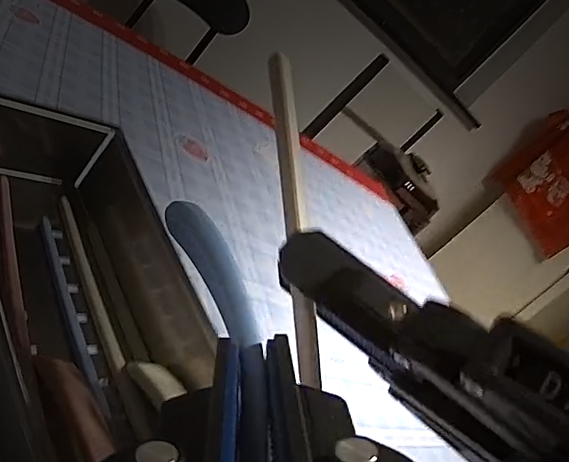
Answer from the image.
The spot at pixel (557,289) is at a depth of 162.5cm.
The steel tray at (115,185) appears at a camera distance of 25.3cm.
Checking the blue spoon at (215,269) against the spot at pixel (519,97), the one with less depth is the blue spoon at (215,269).
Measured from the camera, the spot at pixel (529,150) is 187.1cm away.
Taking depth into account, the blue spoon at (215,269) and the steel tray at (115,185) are 13.7cm apart.
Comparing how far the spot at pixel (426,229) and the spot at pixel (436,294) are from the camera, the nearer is the spot at pixel (436,294).
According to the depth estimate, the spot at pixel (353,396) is 33.4cm from the camera.
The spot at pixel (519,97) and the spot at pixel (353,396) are 178.8cm apart.
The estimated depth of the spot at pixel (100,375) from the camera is 20.1cm.
